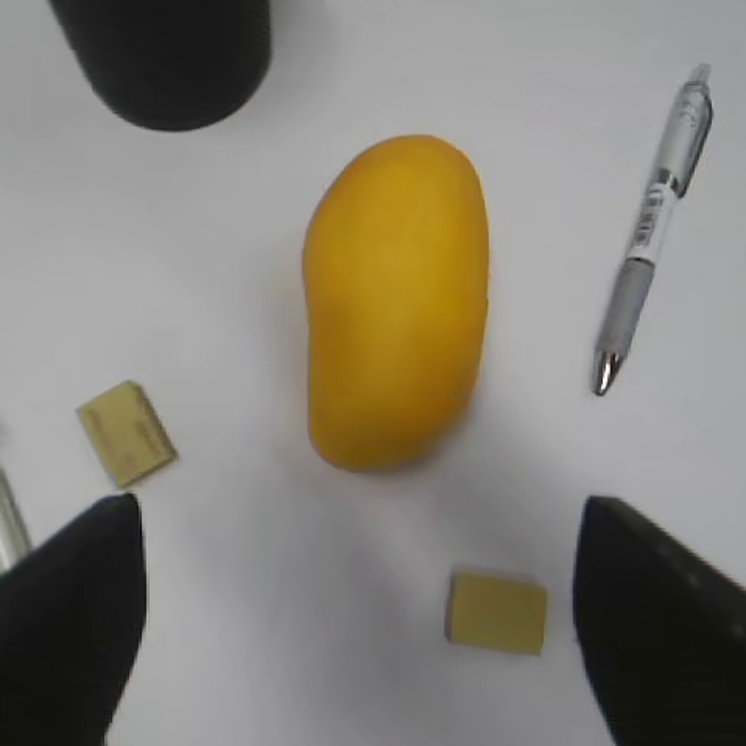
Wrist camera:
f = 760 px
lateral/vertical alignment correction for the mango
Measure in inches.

0.5 inches right and 0.0 inches up, roughly.

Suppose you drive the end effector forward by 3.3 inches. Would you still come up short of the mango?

Yes.

